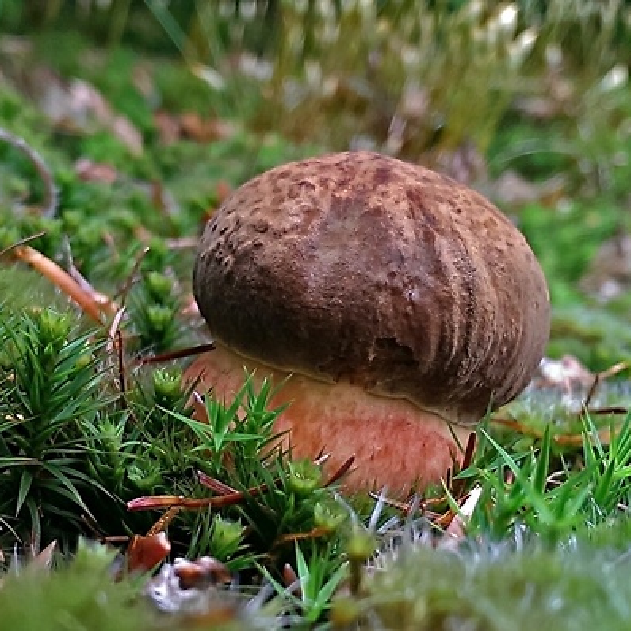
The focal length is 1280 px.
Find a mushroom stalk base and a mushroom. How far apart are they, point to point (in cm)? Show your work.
Mushroom stalk base: pixel (344, 424), depth ≈ 20.2 cm
Mushroom: pixel (368, 313), depth ≈ 19.6 cm
Offset in the image plane ≈ 1.8 cm
Depth offset = 20.2 − 19.6 = 0.6 cm
Straight-line distance = √(offset in the image plane² + depth offset²) = √(1.8² + 0.6²) = 1.9 cm
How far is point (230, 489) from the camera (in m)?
0.187
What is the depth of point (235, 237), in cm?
20.6
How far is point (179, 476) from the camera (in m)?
0.191
